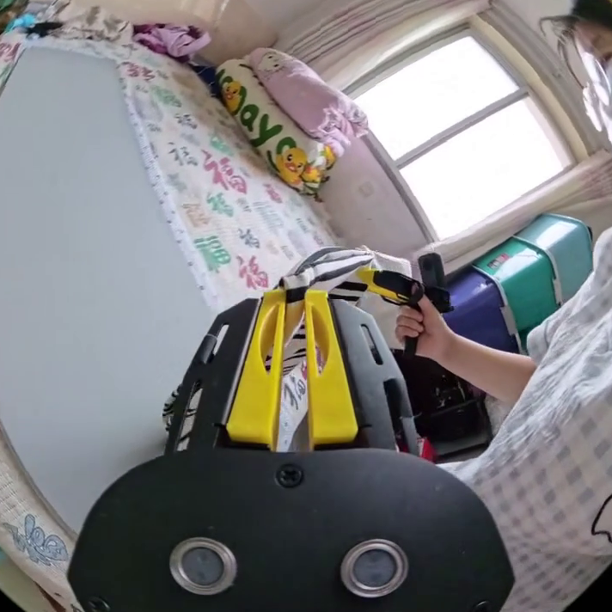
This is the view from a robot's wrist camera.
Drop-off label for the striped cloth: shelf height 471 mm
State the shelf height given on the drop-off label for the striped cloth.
471 mm

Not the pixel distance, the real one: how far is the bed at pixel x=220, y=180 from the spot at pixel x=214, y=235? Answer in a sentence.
Going straight from the bed at pixel x=220, y=180 to the spot at pixel x=214, y=235 covers 24.3 centimetres.

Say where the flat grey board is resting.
The grey board is lying on the bed.

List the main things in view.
Bed, grey board, pillows, window, storage boxes, gripper, person

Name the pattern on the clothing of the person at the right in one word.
Checked

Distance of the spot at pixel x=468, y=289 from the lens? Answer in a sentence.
From where the picture was taken, the spot at pixel x=468, y=289 is about 91.8 centimetres away.

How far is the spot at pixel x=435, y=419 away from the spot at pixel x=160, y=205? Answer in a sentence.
Going straight from the spot at pixel x=435, y=419 to the spot at pixel x=160, y=205 covers 128.1 centimetres.

